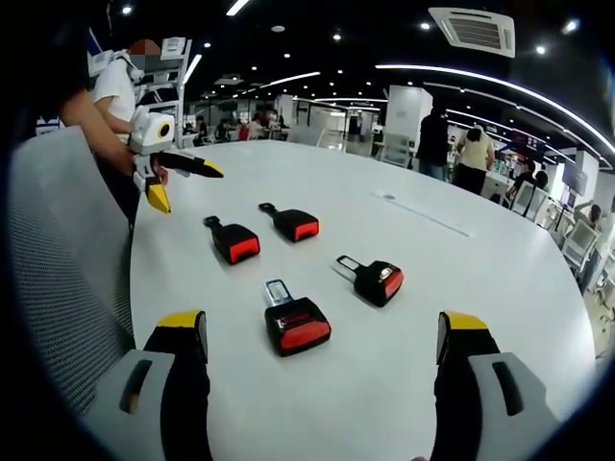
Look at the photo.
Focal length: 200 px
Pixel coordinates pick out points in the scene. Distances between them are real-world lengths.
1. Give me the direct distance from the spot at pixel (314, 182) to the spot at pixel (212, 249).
41.4 cm.
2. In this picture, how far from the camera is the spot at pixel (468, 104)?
352.1 cm.
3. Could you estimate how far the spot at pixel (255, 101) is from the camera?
608.4 cm.
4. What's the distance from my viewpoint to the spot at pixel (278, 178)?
63.3 cm.
